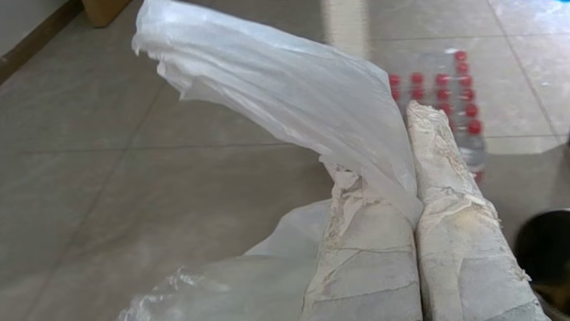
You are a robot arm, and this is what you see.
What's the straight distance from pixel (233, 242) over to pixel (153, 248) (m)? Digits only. 0.18
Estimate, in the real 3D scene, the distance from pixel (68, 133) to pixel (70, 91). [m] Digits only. 0.27
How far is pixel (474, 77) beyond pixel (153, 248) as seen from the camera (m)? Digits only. 0.36
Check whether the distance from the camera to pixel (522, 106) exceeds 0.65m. Yes.
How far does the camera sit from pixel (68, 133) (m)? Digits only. 1.58
